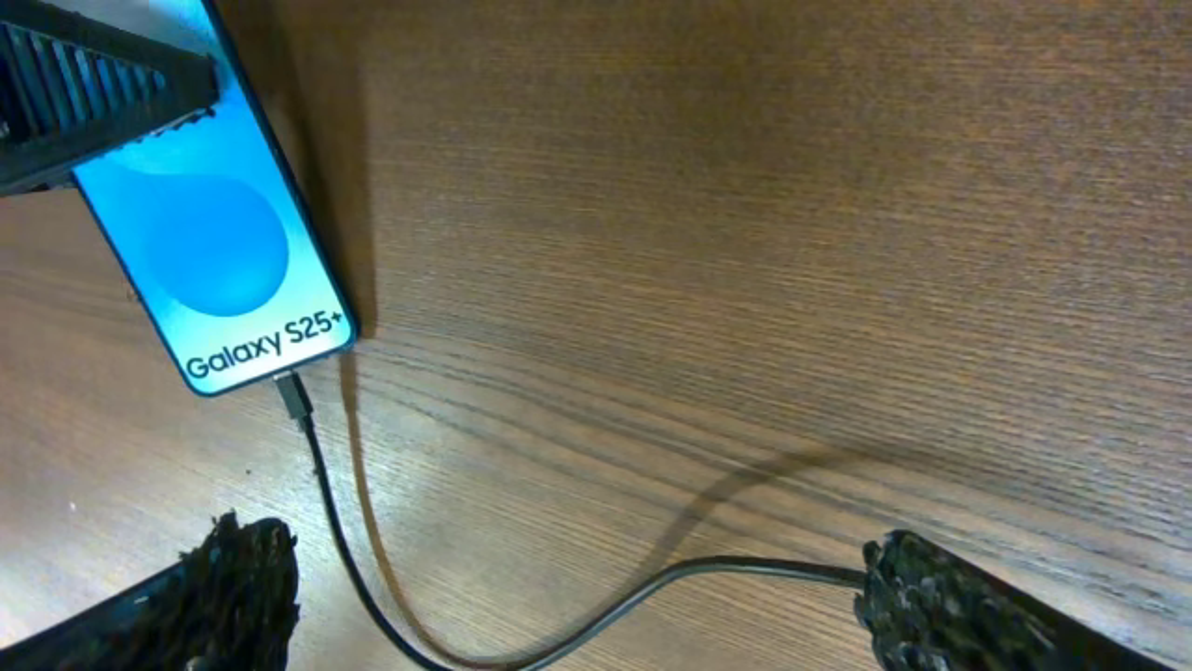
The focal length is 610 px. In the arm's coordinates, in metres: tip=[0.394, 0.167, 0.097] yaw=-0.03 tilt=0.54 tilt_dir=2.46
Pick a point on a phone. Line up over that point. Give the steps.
Phone: at (205, 243)
Going straight down, the gripper lands at: (737, 412)
Offset right in the image ~ -0.203 m
Offset up in the image ~ 0.054 m
Image right, in the arm's axes = (cos(yaw), sin(yaw)) = (cos(-0.03), sin(-0.03)) = (1.000, -0.030)
Image up, in the arm's axes = (-sin(yaw), cos(yaw)) = (0.030, 1.000)
Move = offset right * image right + offset up * image up = -0.203 * (1.000, -0.030) + 0.054 * (0.030, 1.000) = (-0.201, 0.060) m
New position = tip + move = (0.394, 0.167) + (-0.201, 0.060) = (0.193, 0.227) m
Distance to move = sqrt((-0.201)**2 + 0.060**2) = 0.210 m
Already lined up (within 0.02 m)? 0.210 >= 0.02, so no
